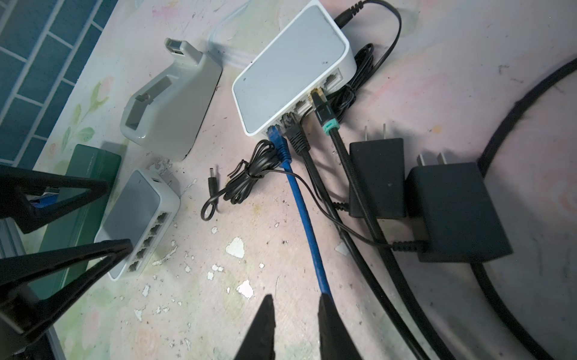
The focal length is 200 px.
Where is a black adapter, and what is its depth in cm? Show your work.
Position in the image: (377, 156)
Endpoints: (376, 139), (379, 218)
Span in pixels = √((379 - 376)² + (218 - 139)²) = 79 px
Physical span ≈ 4.9 cm
Depth = focal length × physical span / span in pixels = 200 × 4.9 / 79 = 12.4 cm
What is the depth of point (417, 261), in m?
0.138
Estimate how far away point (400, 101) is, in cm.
16.1
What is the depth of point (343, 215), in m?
0.162
